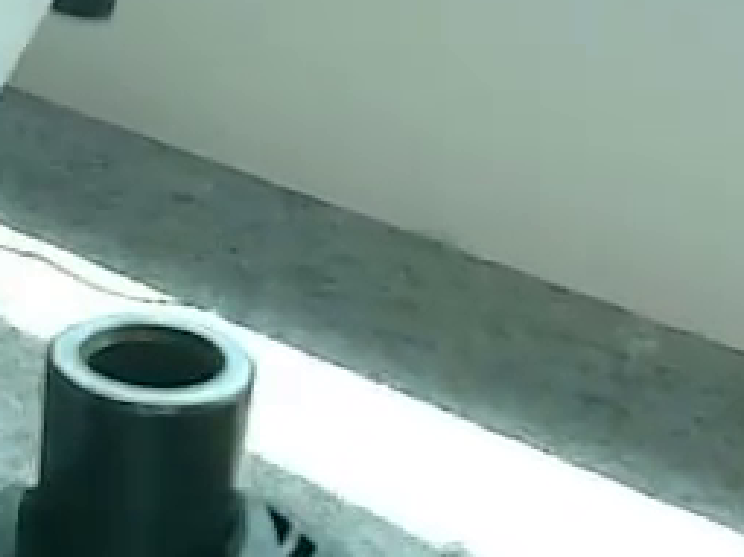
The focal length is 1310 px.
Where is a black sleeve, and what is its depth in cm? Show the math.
Pixel: (141, 511)
Edges: (25, 512), (237, 531)
Size in pixels = √((237 - 25)² + (531 - 512)²) = 213 px
Physical size ≈ 1.9 cm
Depth = focal length · physical size / size in pixels = 1310 · 1.9 / 213 = 11.7 cm
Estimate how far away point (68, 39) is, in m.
0.578
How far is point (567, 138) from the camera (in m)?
0.475
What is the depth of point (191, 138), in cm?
56.1
